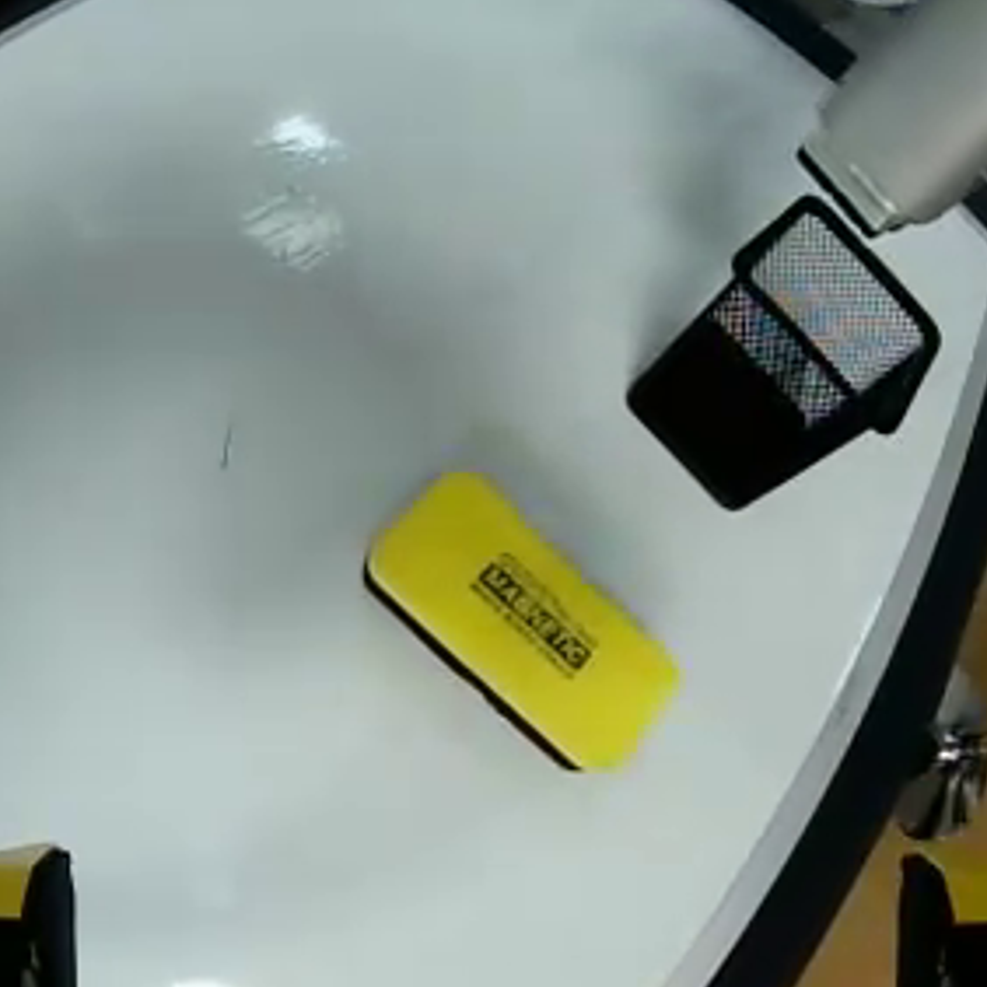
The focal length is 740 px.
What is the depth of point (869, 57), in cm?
15.7
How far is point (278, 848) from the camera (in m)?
0.224
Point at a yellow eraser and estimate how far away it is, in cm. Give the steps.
Location: (565, 666)
Edges: (404, 511), (639, 736)
Apparent size = √((639 − 404)² + (736 − 511)²) = 325 px
Physical size ≈ 11.0 cm
Distance = focal length × physical size / apparent size = 740 × 11.0 / 325 = 25.0 cm
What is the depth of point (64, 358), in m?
0.250
